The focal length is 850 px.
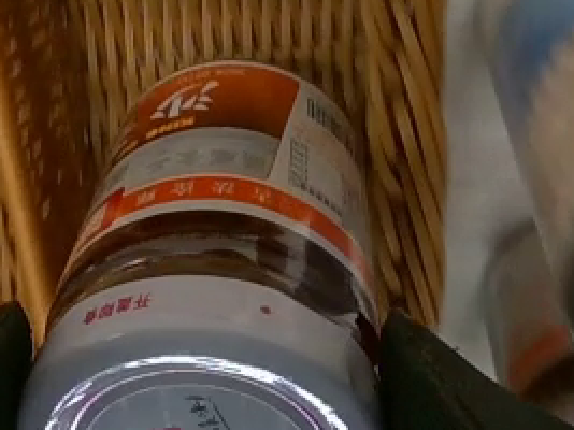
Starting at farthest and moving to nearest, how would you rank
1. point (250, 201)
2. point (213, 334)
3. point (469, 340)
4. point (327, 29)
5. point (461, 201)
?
point (469, 340), point (461, 201), point (327, 29), point (250, 201), point (213, 334)

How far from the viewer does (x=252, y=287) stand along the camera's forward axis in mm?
129

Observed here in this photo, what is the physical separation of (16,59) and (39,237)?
0.152 feet

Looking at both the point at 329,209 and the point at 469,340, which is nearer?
the point at 329,209

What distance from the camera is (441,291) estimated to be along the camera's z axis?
0.694 ft

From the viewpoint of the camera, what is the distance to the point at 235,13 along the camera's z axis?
0.24 meters

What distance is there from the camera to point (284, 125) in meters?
0.17

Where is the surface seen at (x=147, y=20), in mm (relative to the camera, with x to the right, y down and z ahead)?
(-40, -56, 240)

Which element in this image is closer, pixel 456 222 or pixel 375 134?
pixel 375 134

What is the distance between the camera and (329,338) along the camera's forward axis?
12.9 cm

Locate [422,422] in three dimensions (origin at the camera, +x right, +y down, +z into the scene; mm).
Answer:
(18, 28, 115)

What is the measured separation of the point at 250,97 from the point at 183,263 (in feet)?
0.18

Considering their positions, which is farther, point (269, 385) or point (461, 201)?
point (461, 201)

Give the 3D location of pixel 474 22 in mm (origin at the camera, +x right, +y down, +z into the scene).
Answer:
(52, -53, 238)

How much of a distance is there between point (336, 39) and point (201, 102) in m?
0.08

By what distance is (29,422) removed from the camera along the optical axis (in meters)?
0.13

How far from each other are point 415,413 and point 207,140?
69mm

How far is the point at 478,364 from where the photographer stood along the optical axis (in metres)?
0.29

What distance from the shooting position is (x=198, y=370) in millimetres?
122

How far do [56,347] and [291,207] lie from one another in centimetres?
4.6

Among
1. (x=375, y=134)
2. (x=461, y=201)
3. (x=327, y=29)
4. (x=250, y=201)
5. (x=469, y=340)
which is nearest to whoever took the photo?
(x=250, y=201)

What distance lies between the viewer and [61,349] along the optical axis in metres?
0.13
